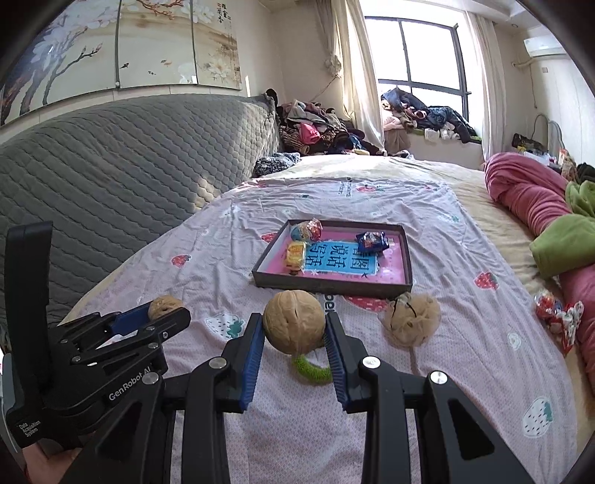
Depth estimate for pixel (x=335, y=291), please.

about 403 mm

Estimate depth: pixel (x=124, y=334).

about 149 mm

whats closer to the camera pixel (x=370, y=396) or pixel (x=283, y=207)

pixel (x=370, y=396)

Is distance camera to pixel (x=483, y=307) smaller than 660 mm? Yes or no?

yes

